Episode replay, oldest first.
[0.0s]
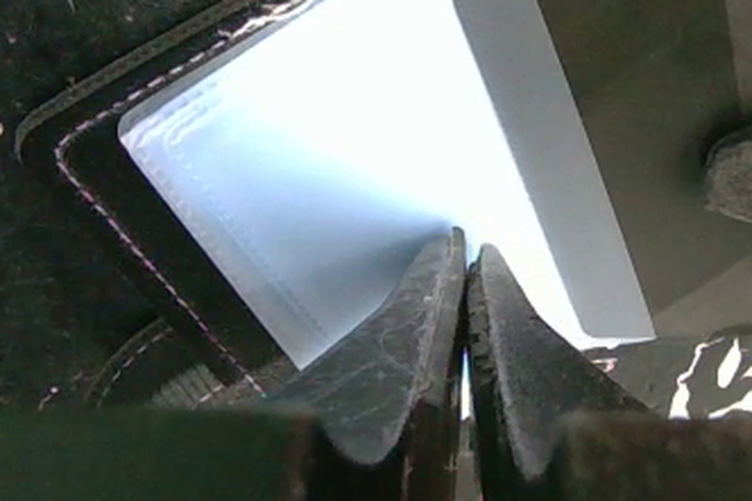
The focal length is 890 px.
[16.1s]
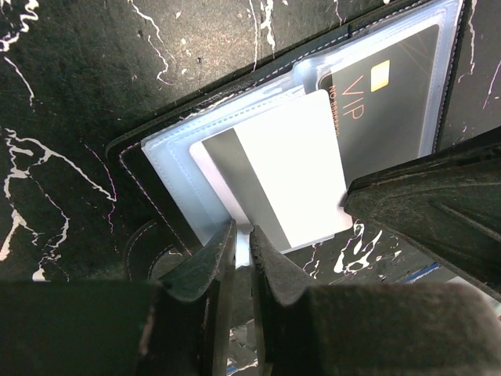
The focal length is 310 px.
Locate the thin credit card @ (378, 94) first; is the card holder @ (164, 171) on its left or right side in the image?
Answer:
left
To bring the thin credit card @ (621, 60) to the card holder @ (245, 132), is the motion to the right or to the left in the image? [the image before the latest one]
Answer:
left
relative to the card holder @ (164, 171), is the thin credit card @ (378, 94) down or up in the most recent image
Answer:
up
